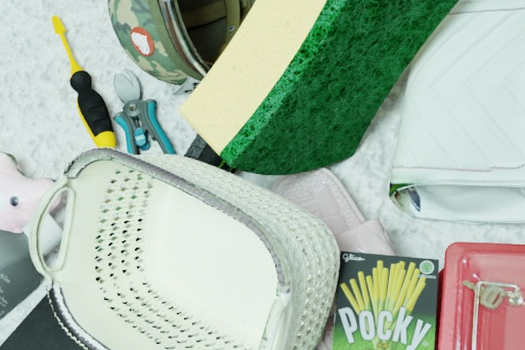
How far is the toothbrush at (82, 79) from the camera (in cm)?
101.9
